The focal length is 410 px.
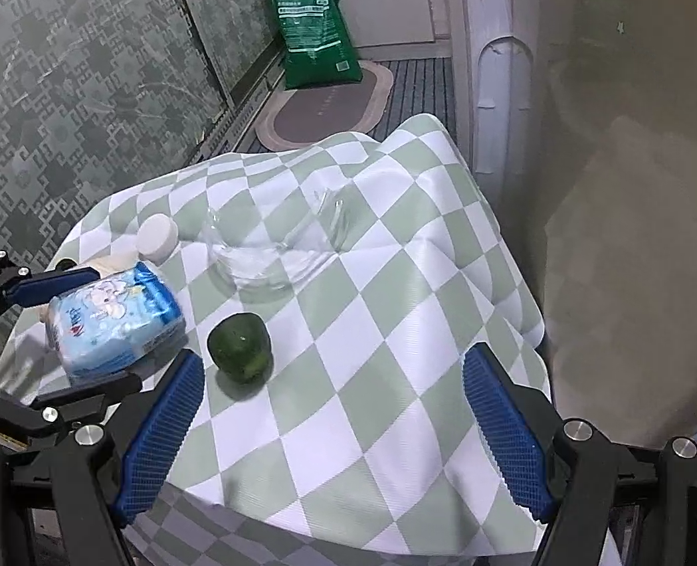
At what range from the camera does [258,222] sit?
24.0cm

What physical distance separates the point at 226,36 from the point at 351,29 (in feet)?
1.451

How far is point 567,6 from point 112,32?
0.776 metres

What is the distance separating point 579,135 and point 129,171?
767mm

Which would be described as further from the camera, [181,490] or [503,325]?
[503,325]

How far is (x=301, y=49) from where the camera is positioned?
1.147 meters

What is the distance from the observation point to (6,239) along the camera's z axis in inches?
17.48

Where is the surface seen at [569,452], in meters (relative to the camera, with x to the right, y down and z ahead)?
(0.045, 0.036, 0.069)

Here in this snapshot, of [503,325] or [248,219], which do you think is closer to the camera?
[503,325]

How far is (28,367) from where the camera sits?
0.208 metres

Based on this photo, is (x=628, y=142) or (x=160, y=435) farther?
(x=628, y=142)

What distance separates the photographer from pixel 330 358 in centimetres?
17.9

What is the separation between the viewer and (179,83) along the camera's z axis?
805 mm

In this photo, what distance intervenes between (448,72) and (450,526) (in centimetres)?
131.8

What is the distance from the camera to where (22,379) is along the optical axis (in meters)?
0.200

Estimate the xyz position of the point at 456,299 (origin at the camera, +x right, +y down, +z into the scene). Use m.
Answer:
(0.050, 0.008, 0.183)

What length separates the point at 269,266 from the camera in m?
0.224

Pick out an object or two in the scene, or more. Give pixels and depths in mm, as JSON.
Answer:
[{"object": "green fruit", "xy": [241, 347], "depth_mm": 169}, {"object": "packet", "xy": [115, 324], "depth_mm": 188}]
